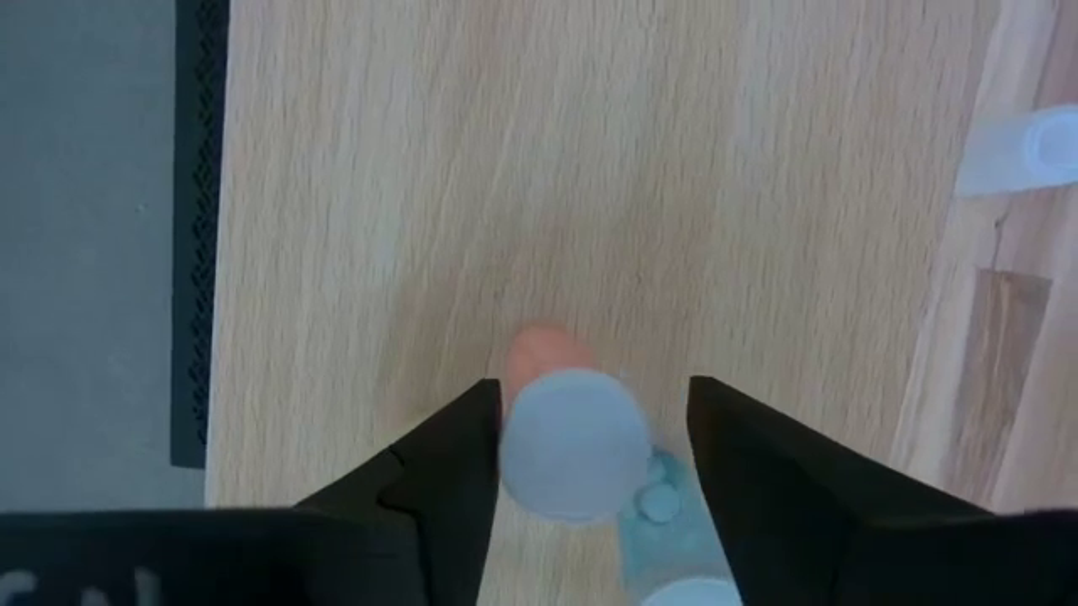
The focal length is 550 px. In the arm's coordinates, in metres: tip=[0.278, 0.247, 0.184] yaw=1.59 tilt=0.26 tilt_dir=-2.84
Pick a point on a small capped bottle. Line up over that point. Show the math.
Small capped bottle: pixel (573, 446)
Where the gripper would land: (594, 404)
Error right in the image ~ -0.003 m
Error up in the image ~ -0.002 m
Image right, in the arm's axes = (cos(yaw), sin(yaw)) = (cos(1.59), sin(1.59)) = (-0.019, 1.000)
Image up, in the arm's axes = (-sin(yaw), cos(yaw)) = (-1.000, -0.019)
Move = error right * image right + error up * image up = -0.003 * (-0.019, 1.000) + (-0.002) * (-1.000, -0.019) = (0.002, -0.003) m
New position = tip + move = (0.278, 0.247) + (0.002, -0.003) = (0.280, 0.244) m
Distance to move = sqrt(0.002**2 + (-0.003)**2) = 0.004 m
Lined up before the move (within 0.02 m)? 0.004 < 0.02, so yes
